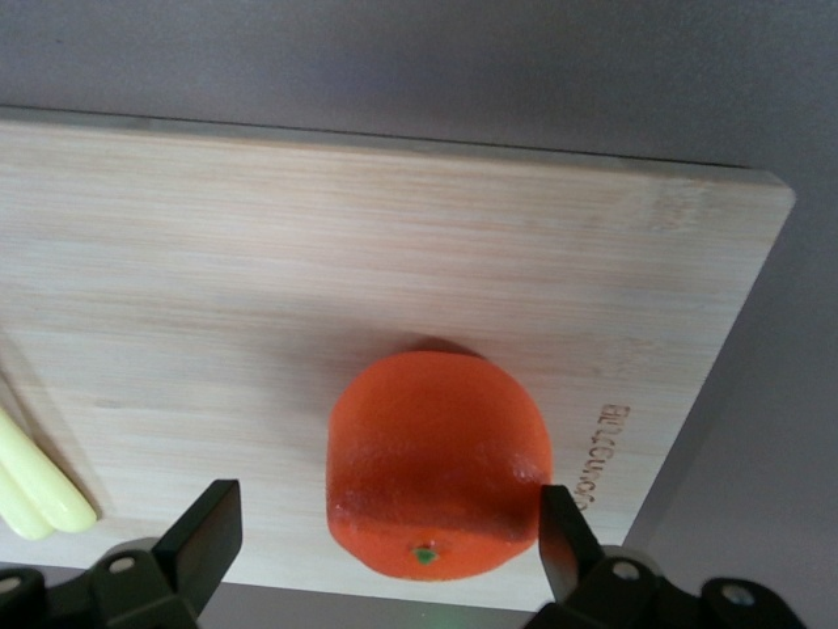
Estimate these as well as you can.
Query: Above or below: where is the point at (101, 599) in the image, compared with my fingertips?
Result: Below
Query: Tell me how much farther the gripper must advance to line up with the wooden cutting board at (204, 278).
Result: Around 0.7 centimetres
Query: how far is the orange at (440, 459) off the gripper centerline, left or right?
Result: Right by 1.5 centimetres
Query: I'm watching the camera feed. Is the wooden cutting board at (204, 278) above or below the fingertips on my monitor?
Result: Above
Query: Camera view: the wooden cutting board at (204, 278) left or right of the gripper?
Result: Left
